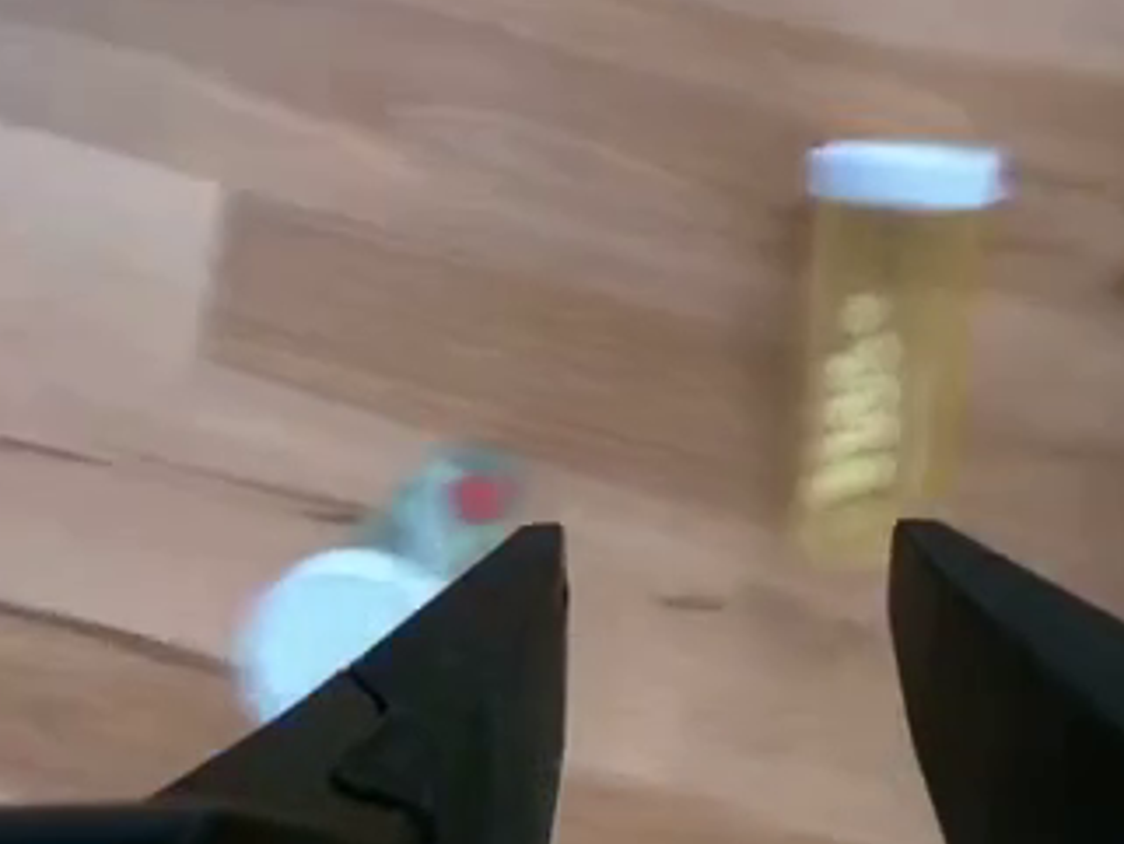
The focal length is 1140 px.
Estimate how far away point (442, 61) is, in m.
0.188
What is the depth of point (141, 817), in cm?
3.5
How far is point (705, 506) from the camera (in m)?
0.203
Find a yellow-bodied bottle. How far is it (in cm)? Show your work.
Pixel: (884, 355)
Edge pixels: (802, 351), (963, 358)
Size in pixels = sqrt((963 - 802)^2 + (358 - 351)^2) = 161 px
Actual size ≈ 2.7 cm
Depth = focal length * actual size / size in pixels = 1140 * 2.7 / 161 = 19.1 cm
